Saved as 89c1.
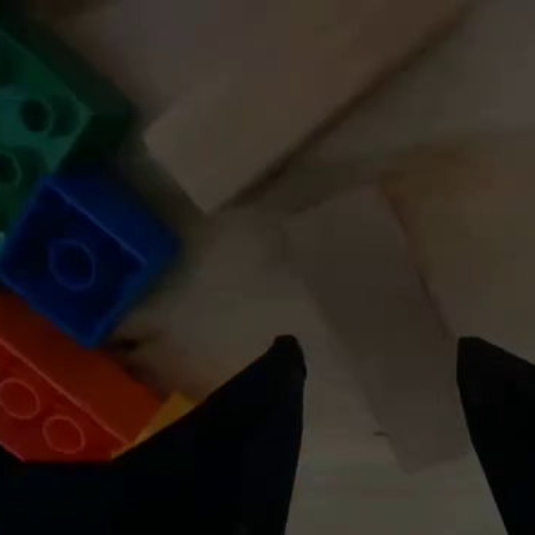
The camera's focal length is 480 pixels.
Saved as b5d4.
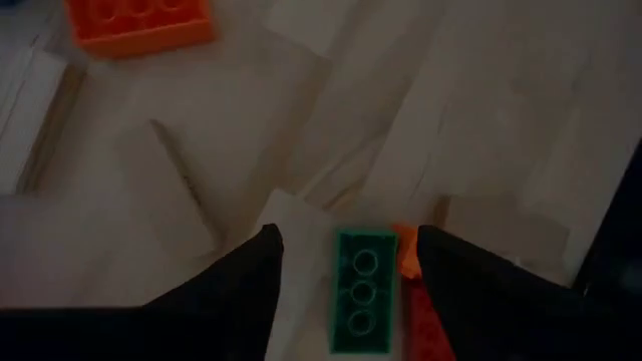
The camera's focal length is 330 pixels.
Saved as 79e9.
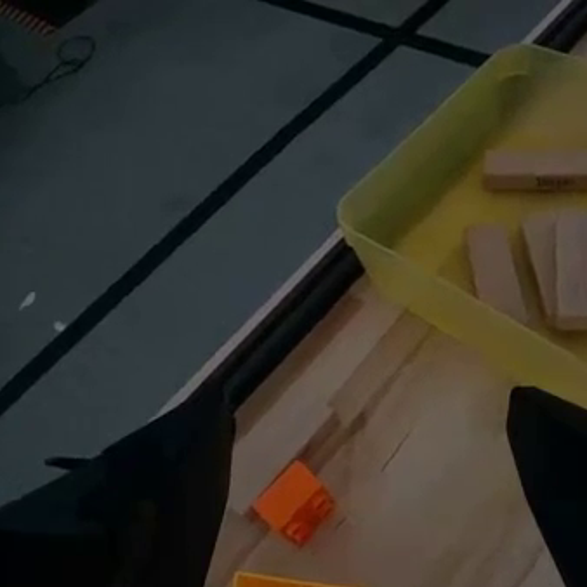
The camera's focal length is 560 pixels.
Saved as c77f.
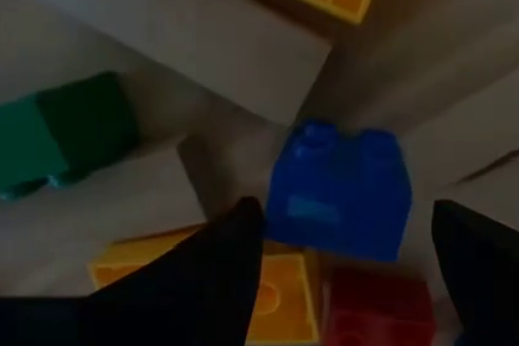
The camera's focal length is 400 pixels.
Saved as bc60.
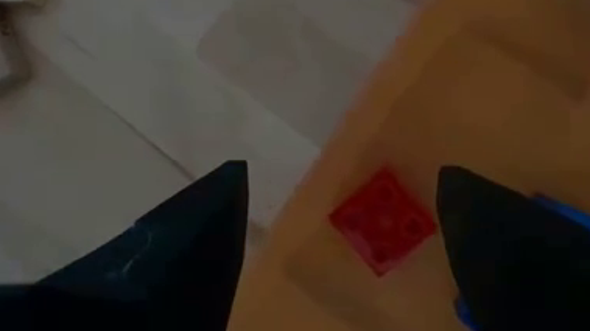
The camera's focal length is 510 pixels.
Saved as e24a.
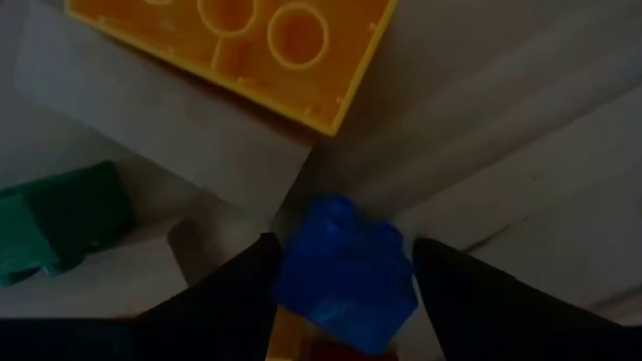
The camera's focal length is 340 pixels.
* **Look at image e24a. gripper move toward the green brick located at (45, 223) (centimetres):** 8 left; 2 up; 2 back
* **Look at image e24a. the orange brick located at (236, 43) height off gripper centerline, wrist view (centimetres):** 6 up
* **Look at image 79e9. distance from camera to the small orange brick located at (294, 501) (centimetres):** 28
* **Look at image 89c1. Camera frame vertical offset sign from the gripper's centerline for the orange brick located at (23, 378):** down
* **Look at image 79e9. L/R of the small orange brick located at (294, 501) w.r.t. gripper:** left
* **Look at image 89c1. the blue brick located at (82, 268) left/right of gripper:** left
